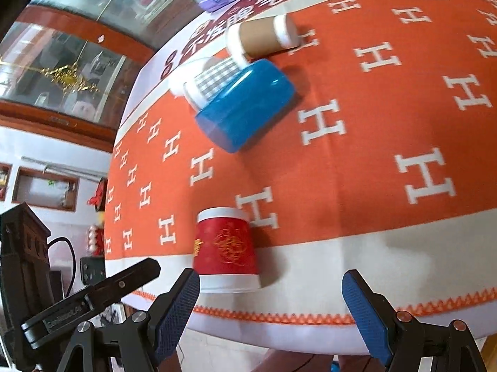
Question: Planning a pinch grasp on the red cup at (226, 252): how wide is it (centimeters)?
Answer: 6.0

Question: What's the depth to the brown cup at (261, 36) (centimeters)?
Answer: 21.2

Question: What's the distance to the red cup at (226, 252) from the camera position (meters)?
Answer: 0.190

